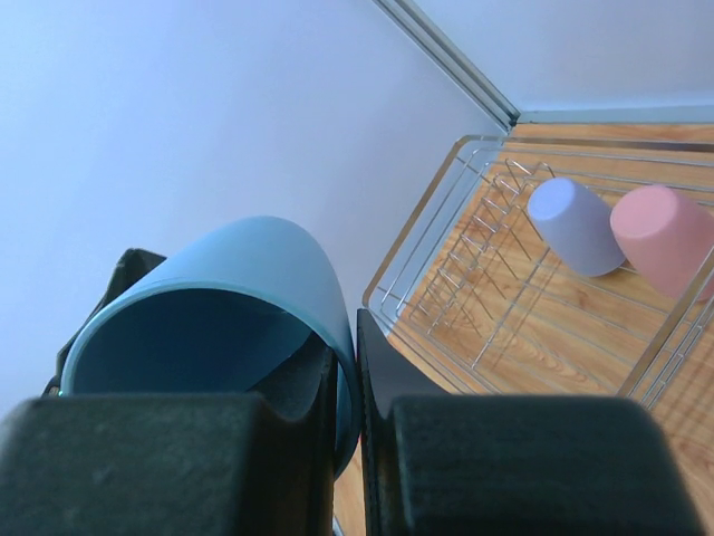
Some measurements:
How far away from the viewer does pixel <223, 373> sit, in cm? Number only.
16.0
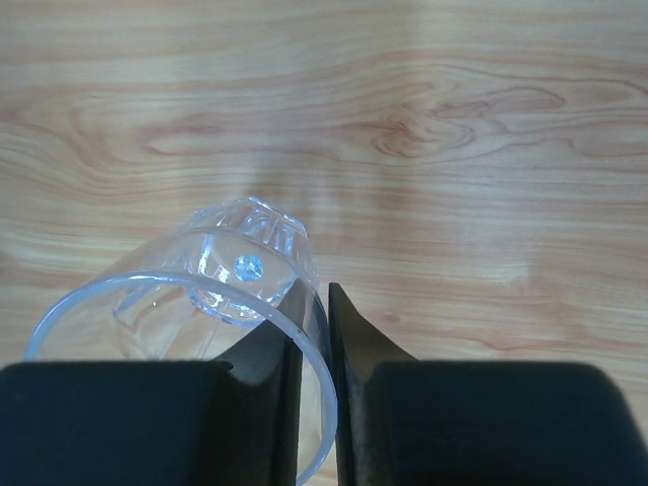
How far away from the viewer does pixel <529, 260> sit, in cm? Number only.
19.2
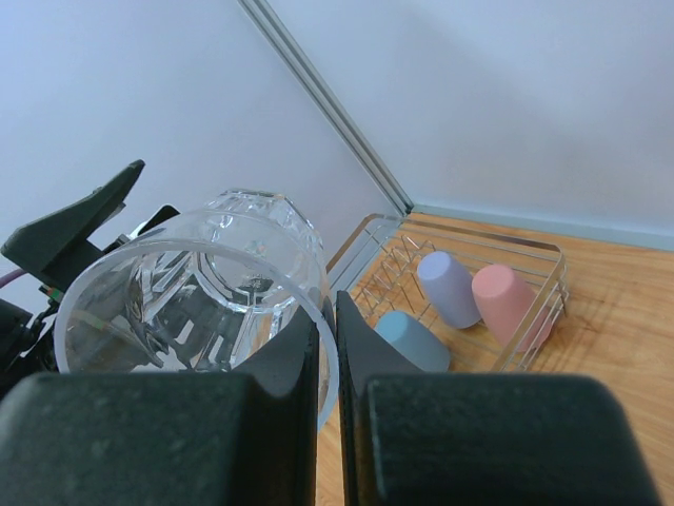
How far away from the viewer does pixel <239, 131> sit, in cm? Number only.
75.6
